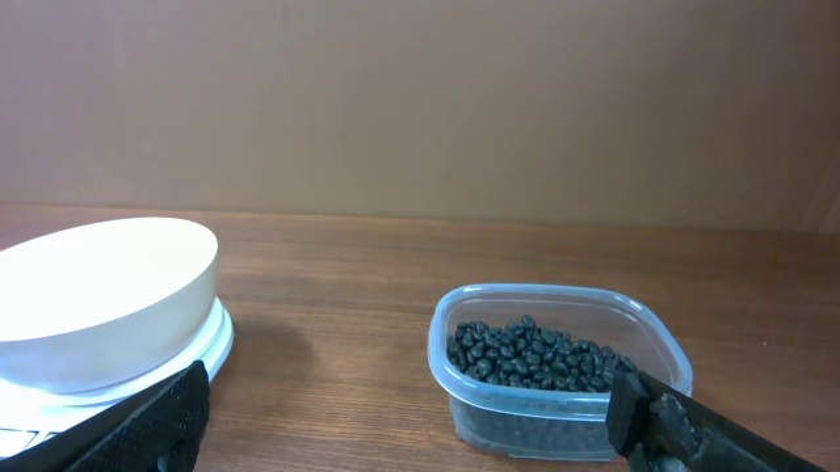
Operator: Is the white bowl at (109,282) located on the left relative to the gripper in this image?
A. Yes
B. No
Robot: A
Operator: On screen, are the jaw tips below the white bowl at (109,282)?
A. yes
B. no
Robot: A
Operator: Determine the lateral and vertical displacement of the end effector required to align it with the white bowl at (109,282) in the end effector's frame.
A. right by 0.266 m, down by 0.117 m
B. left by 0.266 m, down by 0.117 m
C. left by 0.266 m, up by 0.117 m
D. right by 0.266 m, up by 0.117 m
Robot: B
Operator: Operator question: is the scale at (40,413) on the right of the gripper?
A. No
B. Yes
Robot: A
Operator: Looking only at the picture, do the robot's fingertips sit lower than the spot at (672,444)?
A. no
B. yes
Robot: A
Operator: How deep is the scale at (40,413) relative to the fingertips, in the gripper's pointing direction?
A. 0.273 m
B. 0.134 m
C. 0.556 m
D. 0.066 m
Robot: B
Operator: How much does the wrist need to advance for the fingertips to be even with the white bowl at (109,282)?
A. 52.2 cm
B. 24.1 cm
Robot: B
